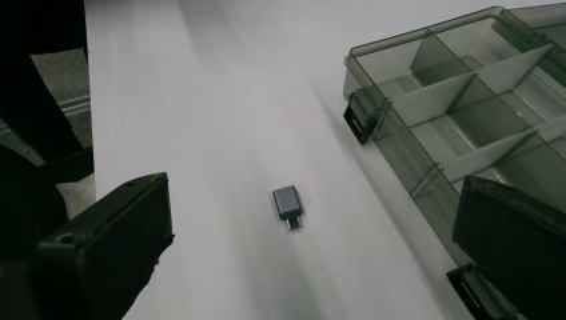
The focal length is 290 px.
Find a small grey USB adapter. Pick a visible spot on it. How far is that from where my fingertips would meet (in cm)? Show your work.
Where the fingertips would meet: pixel (305, 176), depth: about 11.2 cm
Small grey USB adapter: pixel (287, 202), depth: about 17.9 cm
Forward = object depth - fingertip depth = 17.9 - 11.2 = 6.7 cm
Right of the fingertips: about -0.6 cm
Down from the fingertips: about 1.9 cm
Straight-line distance = sqrt(forward^2 + right^2 + down^2) = sqrt(6.7^2 + (-0.6)^2 + 1.9^2) = 7.0 cm
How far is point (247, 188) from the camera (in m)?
0.192
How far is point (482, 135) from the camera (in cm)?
19.1
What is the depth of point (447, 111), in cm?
20.9
